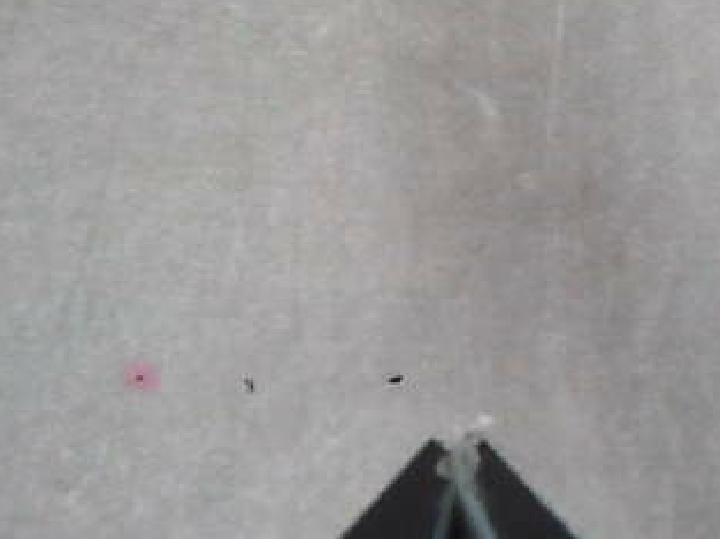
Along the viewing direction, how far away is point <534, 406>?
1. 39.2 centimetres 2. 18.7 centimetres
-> 1
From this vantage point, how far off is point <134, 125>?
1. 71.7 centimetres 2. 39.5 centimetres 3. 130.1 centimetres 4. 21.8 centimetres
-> 2
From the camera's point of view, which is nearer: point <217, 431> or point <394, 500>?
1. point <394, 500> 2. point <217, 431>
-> 1
